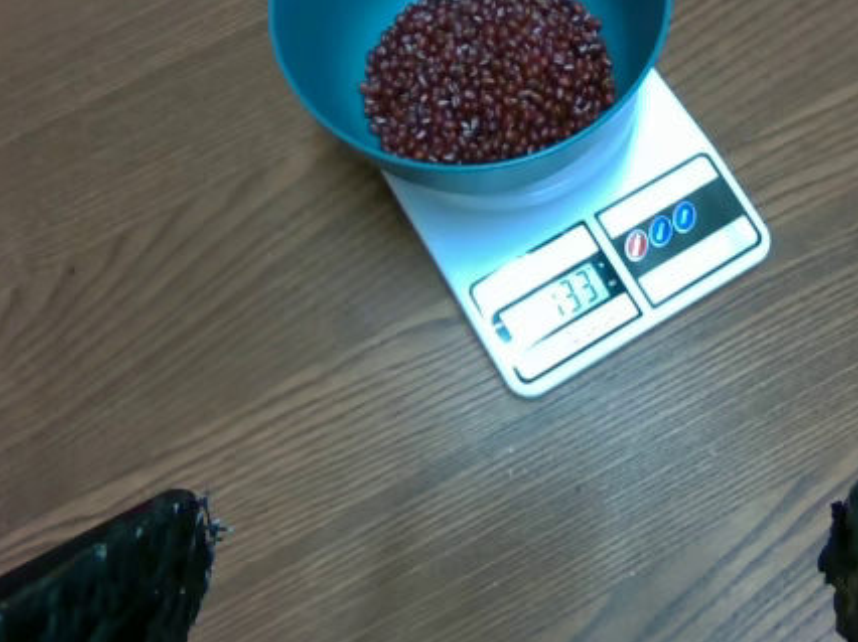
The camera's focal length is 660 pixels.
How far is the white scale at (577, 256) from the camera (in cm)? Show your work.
True span: about 15.1 cm
Opposite edges: (454, 291), (708, 143)
Apparent span = sqrt((708 - 454)^2 + (291 - 143)^2) = 294 px
Distance from the camera = focal length * true span / apparent span = 660 * 15.1 / 294 = 33.9 cm
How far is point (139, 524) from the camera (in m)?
0.081
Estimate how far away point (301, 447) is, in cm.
32.4
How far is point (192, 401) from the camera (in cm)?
33.1
